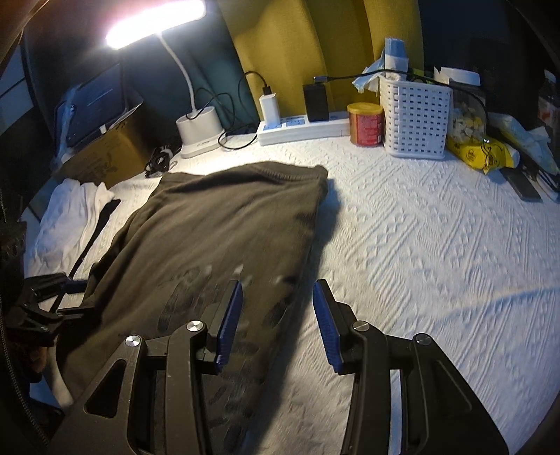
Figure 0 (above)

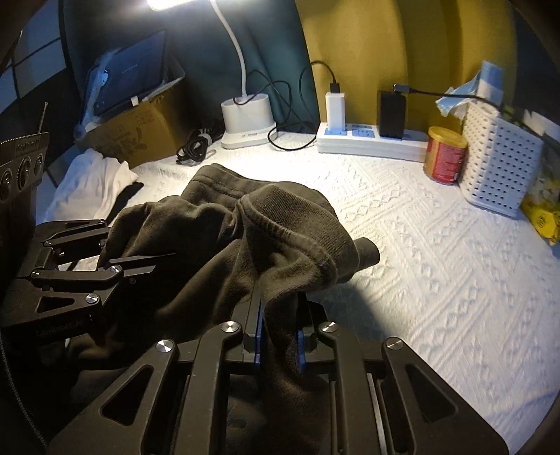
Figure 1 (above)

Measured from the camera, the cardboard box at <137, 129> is 32.6 cm away.
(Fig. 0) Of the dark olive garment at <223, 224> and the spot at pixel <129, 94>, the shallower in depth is the dark olive garment at <223, 224>.
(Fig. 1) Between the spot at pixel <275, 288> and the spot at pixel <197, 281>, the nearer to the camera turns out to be the spot at pixel <275, 288>.
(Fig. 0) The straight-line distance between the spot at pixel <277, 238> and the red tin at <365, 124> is 23.0 cm.
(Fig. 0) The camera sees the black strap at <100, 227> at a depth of 29.7 cm.
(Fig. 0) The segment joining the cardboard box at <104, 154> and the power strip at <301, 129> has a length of 42.3 cm.
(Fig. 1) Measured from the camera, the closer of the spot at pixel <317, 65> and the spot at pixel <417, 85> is the spot at pixel <417, 85>.
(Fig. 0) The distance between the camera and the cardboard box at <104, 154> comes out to 34.4 cm.
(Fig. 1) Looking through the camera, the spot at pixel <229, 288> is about 12.2 cm away.
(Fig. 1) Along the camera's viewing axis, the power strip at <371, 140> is 26.6 cm out.
